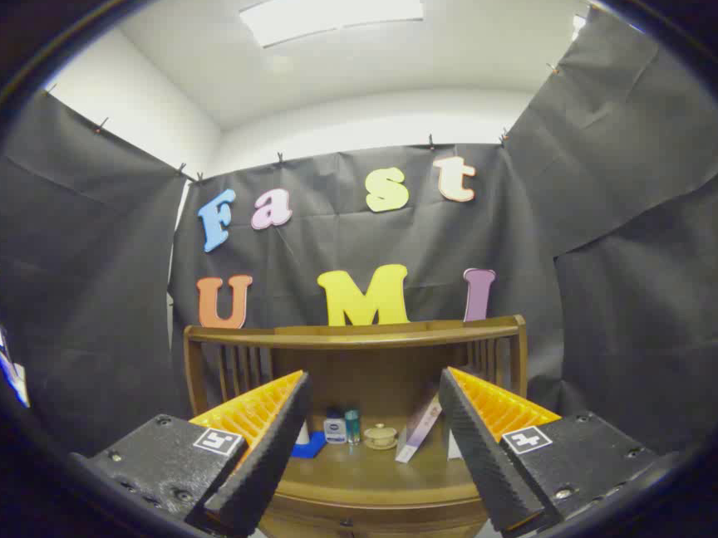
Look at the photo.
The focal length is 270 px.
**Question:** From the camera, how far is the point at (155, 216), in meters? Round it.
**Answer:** 1.05

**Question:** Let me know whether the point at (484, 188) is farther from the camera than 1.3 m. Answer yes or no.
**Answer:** No

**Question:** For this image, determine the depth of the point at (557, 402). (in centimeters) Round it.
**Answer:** 67

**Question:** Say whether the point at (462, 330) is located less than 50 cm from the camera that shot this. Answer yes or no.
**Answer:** Yes

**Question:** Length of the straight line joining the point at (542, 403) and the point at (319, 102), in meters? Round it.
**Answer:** 2.87

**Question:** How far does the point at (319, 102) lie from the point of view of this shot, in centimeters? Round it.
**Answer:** 197

